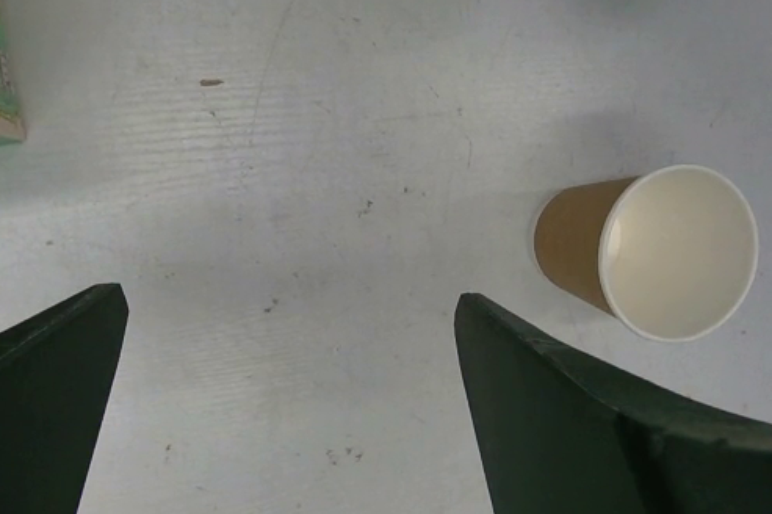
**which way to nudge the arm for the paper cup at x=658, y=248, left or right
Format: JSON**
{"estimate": "right"}

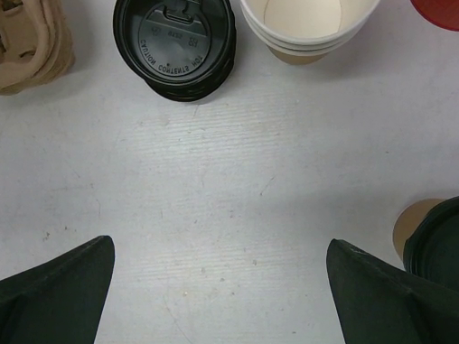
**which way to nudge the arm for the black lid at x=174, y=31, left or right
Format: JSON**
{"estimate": "left"}

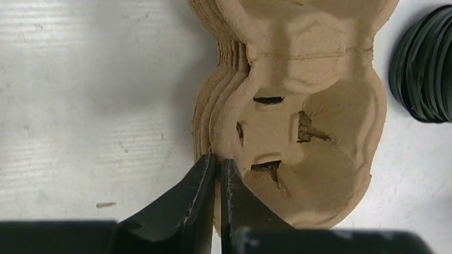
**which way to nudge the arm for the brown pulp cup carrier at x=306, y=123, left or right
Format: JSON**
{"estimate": "right"}

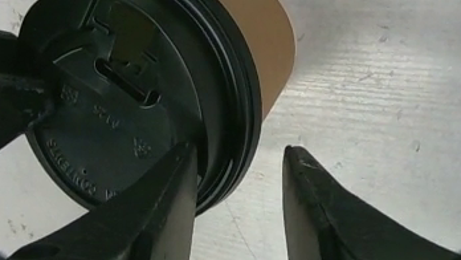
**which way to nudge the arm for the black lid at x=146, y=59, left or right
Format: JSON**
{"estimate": "left"}

